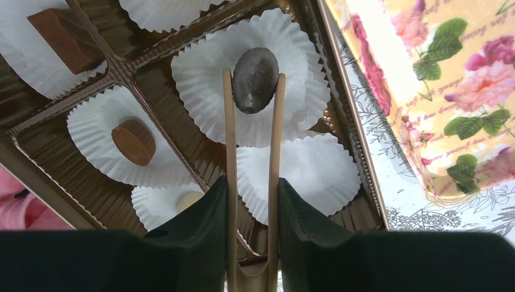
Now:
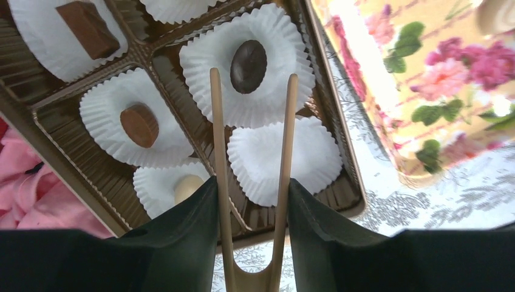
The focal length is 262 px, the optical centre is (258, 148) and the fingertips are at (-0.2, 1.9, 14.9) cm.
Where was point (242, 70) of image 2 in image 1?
[245, 81]
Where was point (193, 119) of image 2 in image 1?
[190, 138]
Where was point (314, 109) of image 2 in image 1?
[329, 122]
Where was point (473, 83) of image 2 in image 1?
out of view
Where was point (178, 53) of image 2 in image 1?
[170, 65]
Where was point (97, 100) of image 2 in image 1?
[87, 115]
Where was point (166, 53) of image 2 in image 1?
[158, 66]
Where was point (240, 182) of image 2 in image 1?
[246, 202]
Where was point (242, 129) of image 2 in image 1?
[246, 147]
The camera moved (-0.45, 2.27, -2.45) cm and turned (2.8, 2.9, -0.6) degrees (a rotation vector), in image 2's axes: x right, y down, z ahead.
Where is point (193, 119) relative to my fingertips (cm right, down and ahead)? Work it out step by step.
Same point in image 1: (190, 138)
Lens distortion: small
Corrected for the turn = (190, 138) rotated by (-2.8, -2.9, 0.6) degrees = (176, 150)
Disparity in y = 150 - 119 = 31 px
Pixels from centre = 150 - 148 = 2 px
Depth = (focal length · move down - pixels from centre · move ahead) / disparity = (262 · 2.27 - 2 · (-2.45)) / 31 = (594.74 - (-4.9)) / 31 = 599.64 / 31 = 19.3 cm
Right of the camera = (x - centre x) · depth / focal length = (193 - 258) · 19.3 / 262 = -4.8 cm
Down from the camera = (y - centre y) · depth / focal length = (119 - 148) · 19.3 / 262 = -2.1 cm
From the fingertips = (right, down, depth) - fingertips = (-4.8, -2.1, 19.3) - (-0.2, 1.9, 14.9) = (-4.6, -4.0, 4.4) cm
If I closed now, would that point be between the fingertips? no
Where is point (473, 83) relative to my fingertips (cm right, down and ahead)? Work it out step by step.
Same point in image 1: out of view, so can't triangulate
Depth by eye ≈ 19.2 cm
Right of the camera ≈ 16.0 cm
Down from the camera ≈ -4.8 cm
From the fingertips = (right, down, depth) - fingertips = (16.0, -4.8, 19.2) - (-0.2, 1.9, 14.9) = (16.2, -6.7, 4.3) cm
If I closed now, would that point be between the fingertips? no
